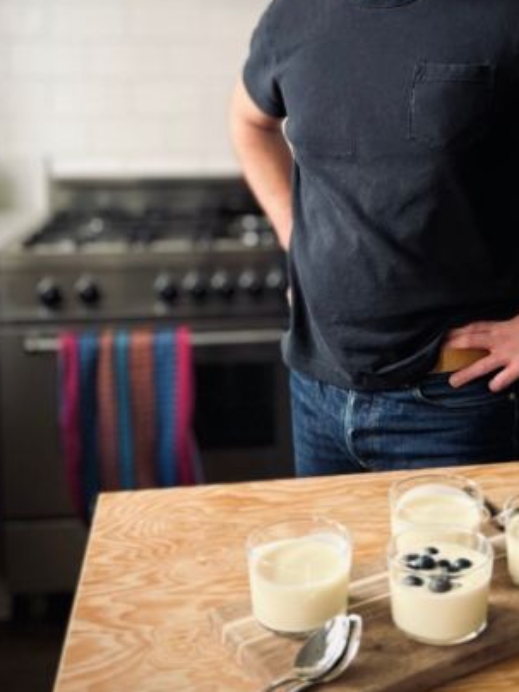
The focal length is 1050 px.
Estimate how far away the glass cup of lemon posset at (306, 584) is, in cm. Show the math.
Opposite edges: (300, 519), (300, 636)
Real size: about 11.1 cm
Size in the image = 636 - 519 = 117 px
Depth = focal length * real size / size in the image = 1050 * 11.1 / 117 = 99.6 cm
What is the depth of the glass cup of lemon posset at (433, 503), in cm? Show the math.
Opposite edges: (389, 508), (484, 502)
Real size: about 10.5 cm
Size in the image = sqrt((484 - 389)^2 + (508 - 502)^2) = 95 px
Depth = focal length * real size / size in the image = 1050 * 10.5 / 95 = 116.1 cm
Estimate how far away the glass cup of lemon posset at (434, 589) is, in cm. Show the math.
Opposite edges: (442, 532), (442, 646)
Real size: about 10.5 cm
Size in the image = 646 - 532 = 114 px
Depth = focal length * real size / size in the image = 1050 * 10.5 / 114 = 96.7 cm
